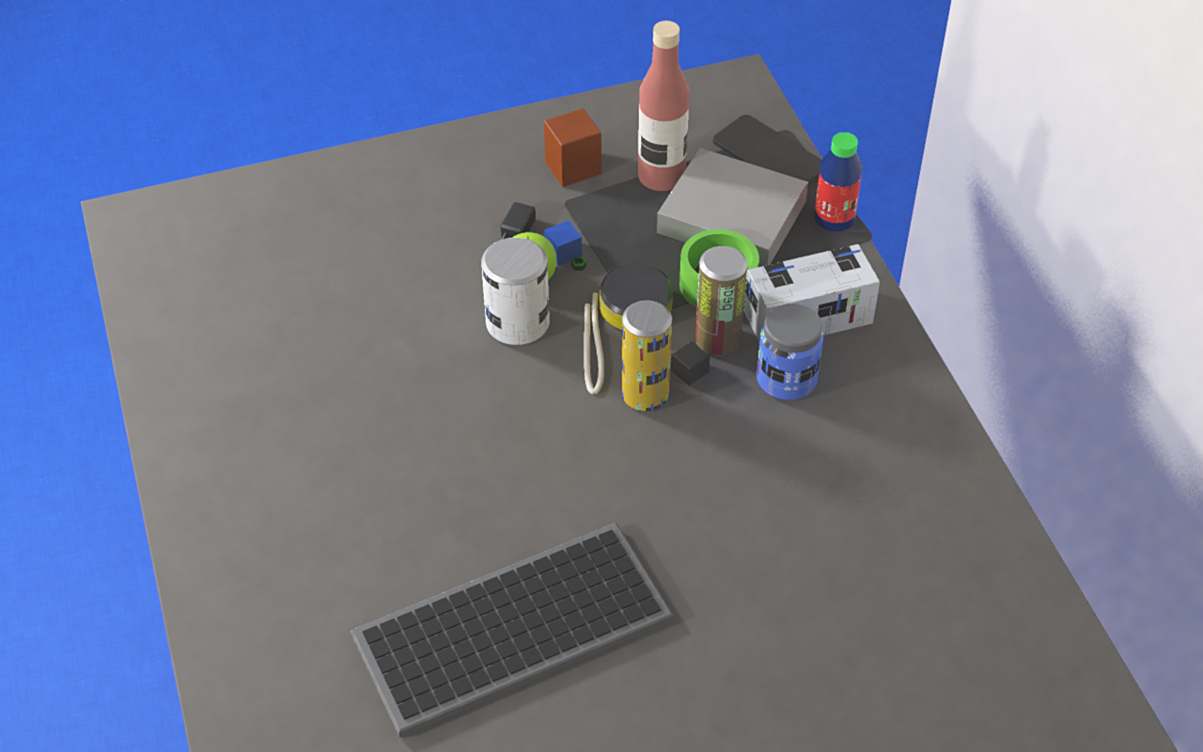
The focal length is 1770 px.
[request] Which object has the greater depth, the can @ <632, 289> or the spot at <379, 631>? Answer in JSON.
[reply] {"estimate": "can @ <632, 289>"}
[request] The phone @ <767, 148> and the jar @ <789, 352>: which is further from the camera? Answer in JSON.
[reply] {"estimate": "phone"}
[request] need distance the phone @ <767, 148> to the spot at <868, 161>
Give it in metres. Answer in JSON.
[reply] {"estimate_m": 1.32}
